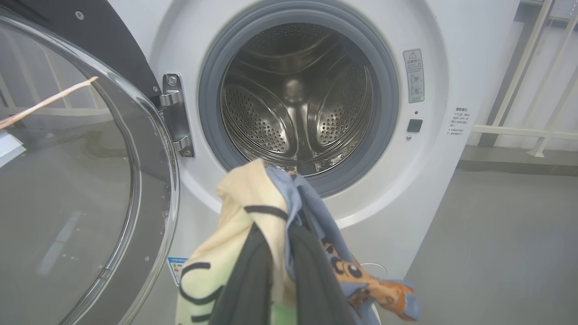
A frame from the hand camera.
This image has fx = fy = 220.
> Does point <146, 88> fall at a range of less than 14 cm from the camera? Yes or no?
No.
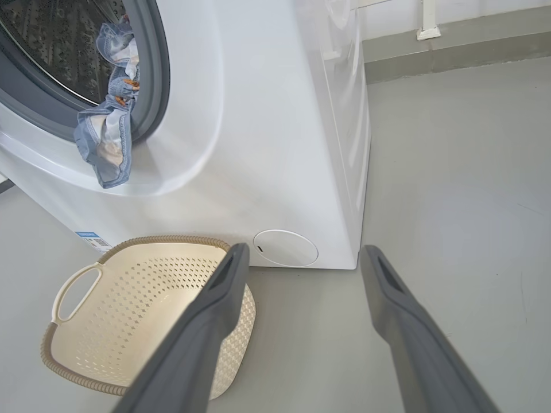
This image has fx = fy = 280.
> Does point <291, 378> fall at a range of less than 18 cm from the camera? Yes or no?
No.
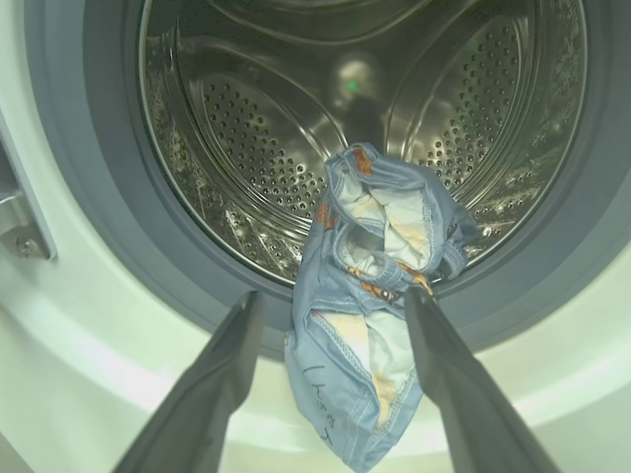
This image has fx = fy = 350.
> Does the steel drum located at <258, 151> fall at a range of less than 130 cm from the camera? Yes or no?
Yes.
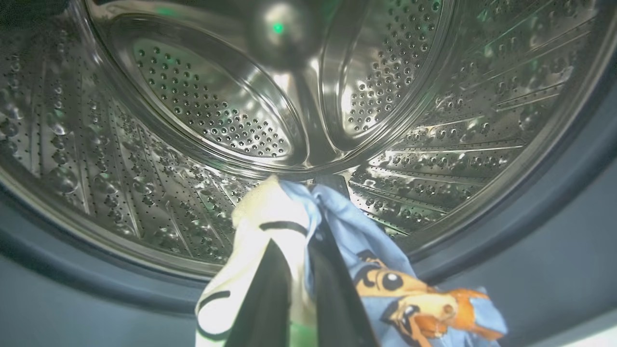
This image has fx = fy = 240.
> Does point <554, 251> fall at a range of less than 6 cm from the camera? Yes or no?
No.
